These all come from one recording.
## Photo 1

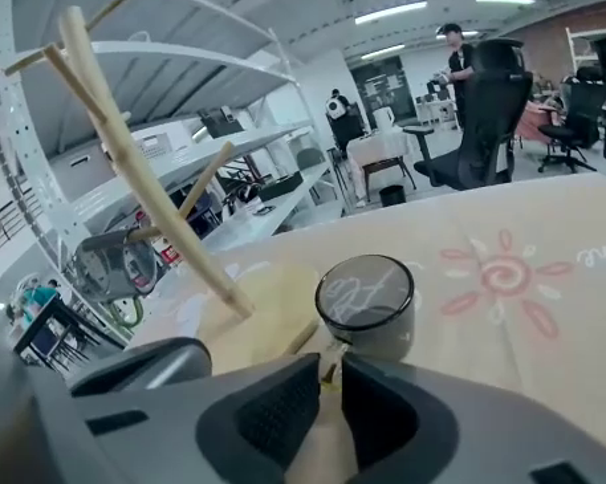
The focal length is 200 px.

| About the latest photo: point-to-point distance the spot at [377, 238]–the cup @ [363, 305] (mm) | 130 |
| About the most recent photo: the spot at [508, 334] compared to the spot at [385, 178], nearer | spot at [508, 334] |
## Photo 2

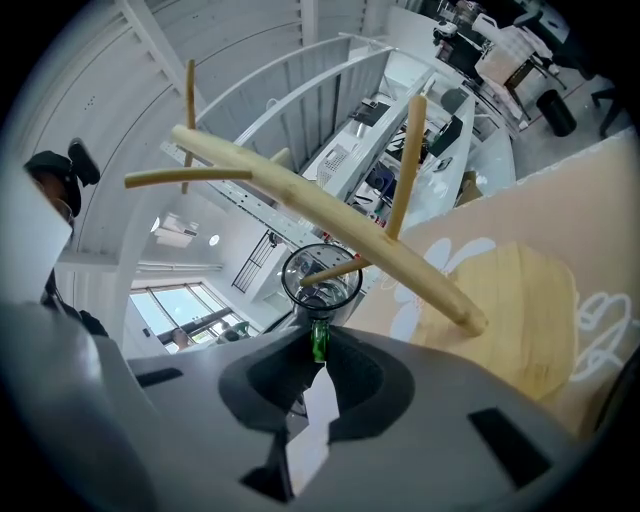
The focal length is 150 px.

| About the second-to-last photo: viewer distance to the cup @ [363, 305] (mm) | 108 |
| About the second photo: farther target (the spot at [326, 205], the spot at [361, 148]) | spot at [361, 148] |
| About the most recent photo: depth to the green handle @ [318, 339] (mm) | 96 |
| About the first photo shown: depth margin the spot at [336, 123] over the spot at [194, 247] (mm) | 3037 |
